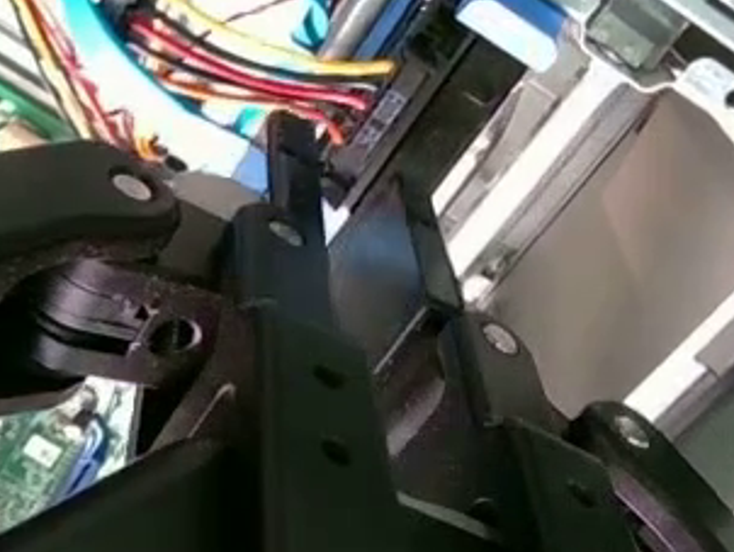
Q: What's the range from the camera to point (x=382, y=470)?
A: Looks like 8.4 cm.
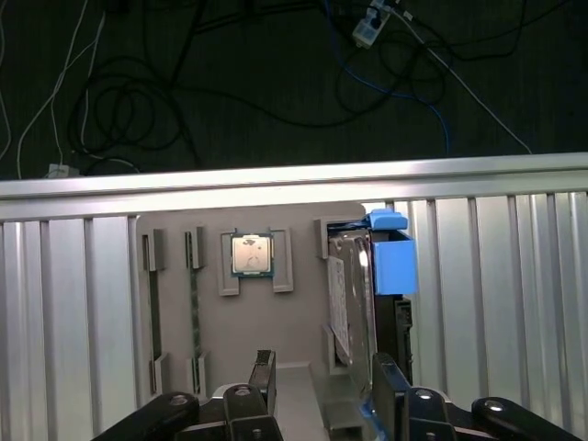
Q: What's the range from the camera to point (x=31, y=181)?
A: Looks like 31.6 cm.
